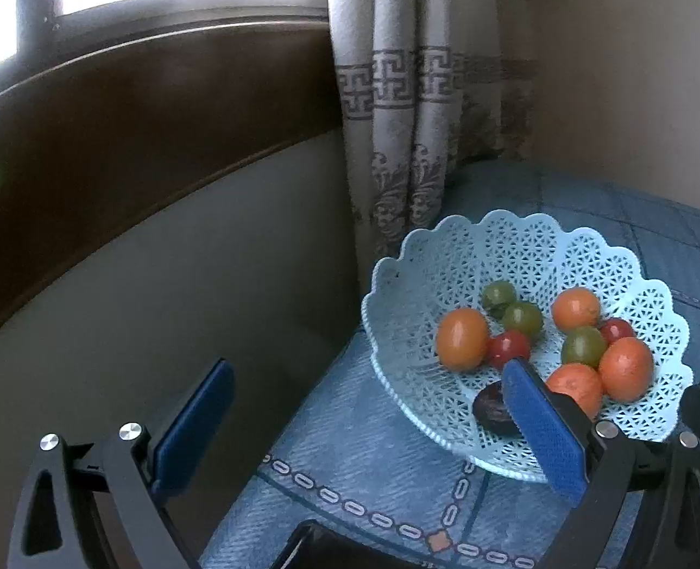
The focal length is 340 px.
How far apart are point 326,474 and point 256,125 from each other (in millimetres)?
249

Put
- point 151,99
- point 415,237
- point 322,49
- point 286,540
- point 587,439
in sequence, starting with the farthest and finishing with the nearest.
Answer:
point 322,49 > point 415,237 > point 151,99 > point 286,540 > point 587,439

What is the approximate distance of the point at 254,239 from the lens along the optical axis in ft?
0.88

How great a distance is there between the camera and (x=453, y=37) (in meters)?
0.21

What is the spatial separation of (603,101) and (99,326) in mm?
1301

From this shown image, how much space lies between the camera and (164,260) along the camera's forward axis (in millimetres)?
203

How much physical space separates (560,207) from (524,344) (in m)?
0.26

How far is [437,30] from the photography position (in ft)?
0.66

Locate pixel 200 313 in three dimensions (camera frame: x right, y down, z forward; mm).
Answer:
(-114, 23, 238)

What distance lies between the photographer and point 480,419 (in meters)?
0.16

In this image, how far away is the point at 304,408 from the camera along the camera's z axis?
20.3 cm

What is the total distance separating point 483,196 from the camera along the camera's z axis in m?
0.37

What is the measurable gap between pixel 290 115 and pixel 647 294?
1.057 ft

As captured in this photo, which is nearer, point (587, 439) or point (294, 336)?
point (587, 439)

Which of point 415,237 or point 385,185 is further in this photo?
point 385,185

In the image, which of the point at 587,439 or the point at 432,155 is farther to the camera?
the point at 432,155

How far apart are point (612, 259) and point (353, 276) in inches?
11.02

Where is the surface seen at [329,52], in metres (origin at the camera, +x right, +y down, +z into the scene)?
(-0.023, -0.226, 0.271)

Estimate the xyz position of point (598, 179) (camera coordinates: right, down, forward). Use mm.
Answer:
(874, -363, 899)

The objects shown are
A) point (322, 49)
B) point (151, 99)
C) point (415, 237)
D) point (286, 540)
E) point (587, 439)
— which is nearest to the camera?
point (587, 439)

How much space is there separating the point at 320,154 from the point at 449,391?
24.0 cm

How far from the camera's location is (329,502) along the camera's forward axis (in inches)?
5.95

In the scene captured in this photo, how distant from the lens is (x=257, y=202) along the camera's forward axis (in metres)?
0.26
